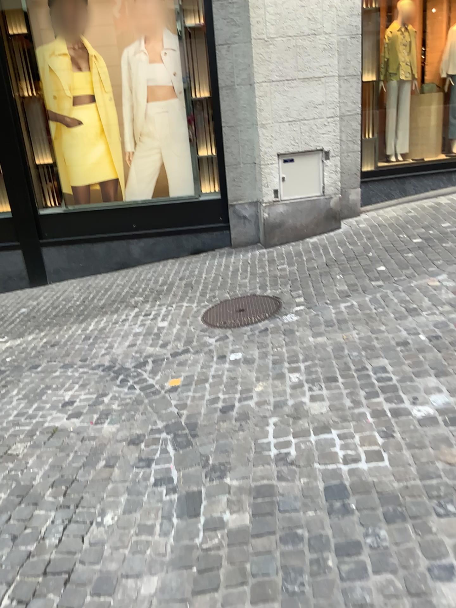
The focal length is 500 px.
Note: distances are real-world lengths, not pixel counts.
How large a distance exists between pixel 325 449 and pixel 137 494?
91cm

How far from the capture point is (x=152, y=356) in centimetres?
405

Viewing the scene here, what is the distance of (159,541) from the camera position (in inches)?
80.5

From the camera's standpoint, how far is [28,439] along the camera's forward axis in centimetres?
299

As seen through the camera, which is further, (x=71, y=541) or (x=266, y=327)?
(x=266, y=327)

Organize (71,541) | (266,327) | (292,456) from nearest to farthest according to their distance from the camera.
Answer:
(71,541), (292,456), (266,327)

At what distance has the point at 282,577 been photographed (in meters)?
1.77

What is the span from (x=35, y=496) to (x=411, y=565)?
1702 millimetres

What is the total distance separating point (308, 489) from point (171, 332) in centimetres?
251

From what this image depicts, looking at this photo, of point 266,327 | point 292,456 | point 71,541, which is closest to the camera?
point 71,541

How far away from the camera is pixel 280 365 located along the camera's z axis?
11.2ft

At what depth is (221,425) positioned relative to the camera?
2.84 meters

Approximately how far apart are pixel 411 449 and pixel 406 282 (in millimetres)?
2363

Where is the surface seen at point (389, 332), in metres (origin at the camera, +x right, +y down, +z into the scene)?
(1.14, 0.25, 3.52)

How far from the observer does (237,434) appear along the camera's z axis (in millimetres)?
2705

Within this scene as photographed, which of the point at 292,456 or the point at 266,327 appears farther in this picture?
the point at 266,327

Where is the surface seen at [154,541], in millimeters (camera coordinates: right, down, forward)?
(-295, 993, 2049)

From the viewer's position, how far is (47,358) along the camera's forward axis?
4387mm

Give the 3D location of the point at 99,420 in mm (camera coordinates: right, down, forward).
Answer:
(-789, 763, 3123)

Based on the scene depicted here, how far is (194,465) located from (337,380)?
1038 mm

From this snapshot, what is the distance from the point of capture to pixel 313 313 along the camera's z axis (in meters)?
4.17

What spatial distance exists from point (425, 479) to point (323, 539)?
0.52 meters
